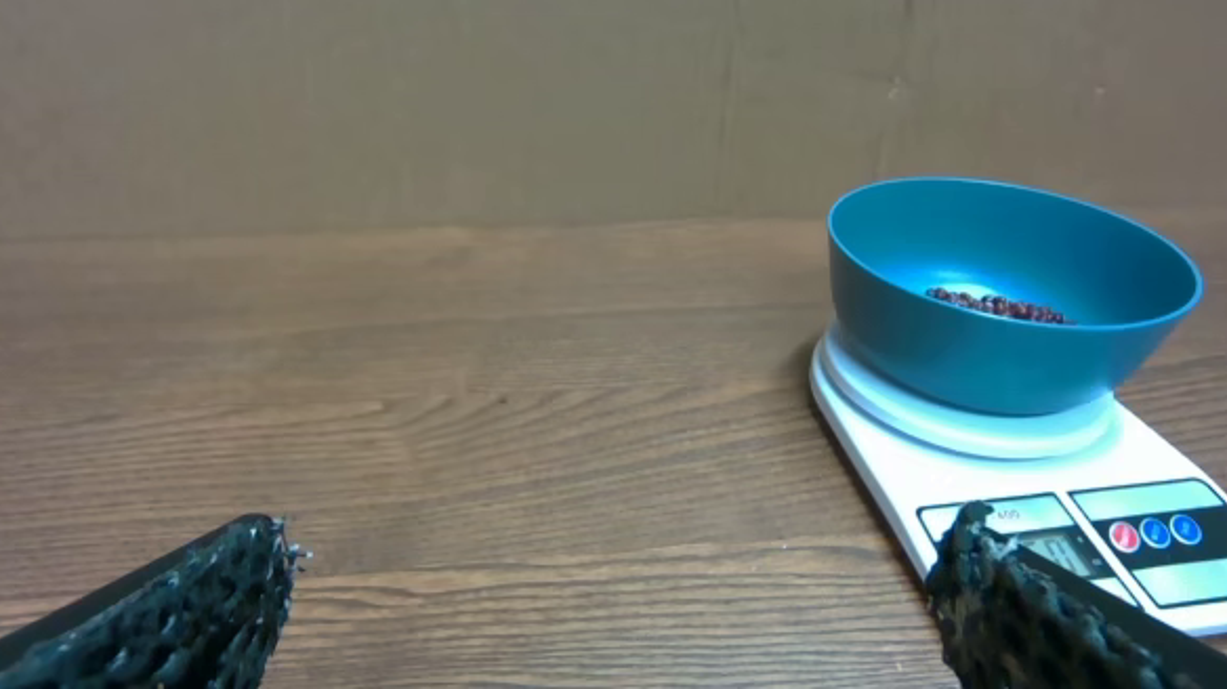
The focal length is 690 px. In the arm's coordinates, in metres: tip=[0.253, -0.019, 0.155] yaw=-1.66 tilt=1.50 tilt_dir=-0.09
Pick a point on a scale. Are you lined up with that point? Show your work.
Scale: at (1104, 500)
Spot straight below the gripper: below the picture
Error right in the picture: about 0.214 m
Error up in the picture: about 0.149 m
Picture right, in the arm's axes = (cos(yaw), sin(yaw)) = (cos(-1.66), sin(-1.66)) = (-0.089, -0.996)
Picture up, in the arm's axes = (-sin(yaw), cos(yaw)) = (0.996, -0.089)
Move = error right * picture right + error up * picture up = 0.214 * (-0.089, -0.996) + 0.149 * (0.996, -0.089) = (0.129, -0.226) m
New position = tip + move = (0.253, -0.019) + (0.129, -0.226) = (0.382, -0.245) m
Distance to move = sqrt(0.129^2 + (-0.226)^2) = 0.260 m
Lined up (within 0.02 m)? 0.260 >= 0.02, so no
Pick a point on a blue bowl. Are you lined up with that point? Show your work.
Blue bowl: at (967, 236)
Spot straight below the gripper: below the picture
Error right in the picture: about 0.212 m
Error up in the picture: about 0.316 m
Picture right, in the arm's axes = (cos(yaw), sin(yaw)) = (cos(-1.66), sin(-1.66)) = (-0.089, -0.996)
Picture up, in the arm's axes = (-sin(yaw), cos(yaw)) = (0.996, -0.089)
Move = error right * picture right + error up * picture up = 0.212 * (-0.089, -0.996) + 0.316 * (0.996, -0.089) = (0.296, -0.239) m
New position = tip + move = (0.253, -0.019) + (0.296, -0.239) = (0.549, -0.258) m
Distance to move = sqrt(0.296^2 + (-0.239)^2) = 0.380 m
Lined up (within 0.02 m)? 0.380 >= 0.02, so no
